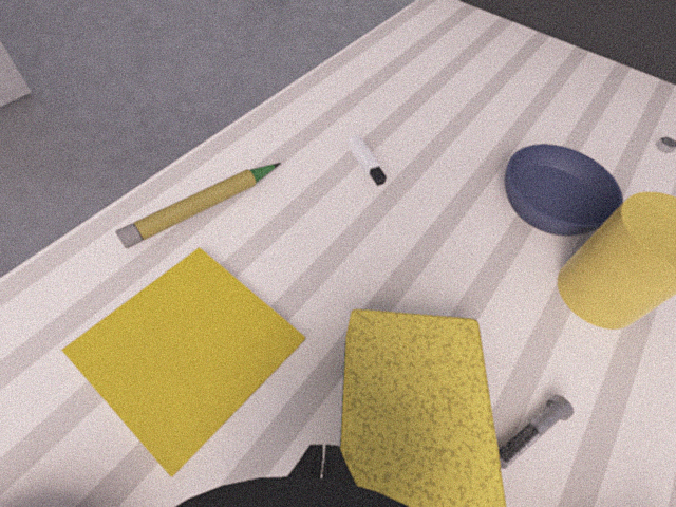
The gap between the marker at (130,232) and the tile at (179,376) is 0.024 m.
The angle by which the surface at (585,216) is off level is 0 deg.
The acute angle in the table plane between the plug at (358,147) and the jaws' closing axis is 64 deg.
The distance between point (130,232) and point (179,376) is 0.096 m.
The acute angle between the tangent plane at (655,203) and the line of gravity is 90 deg.
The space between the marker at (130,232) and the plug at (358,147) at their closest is 0.057 m.
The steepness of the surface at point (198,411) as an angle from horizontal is 0 deg.
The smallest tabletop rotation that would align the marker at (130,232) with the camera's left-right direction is 39 deg.
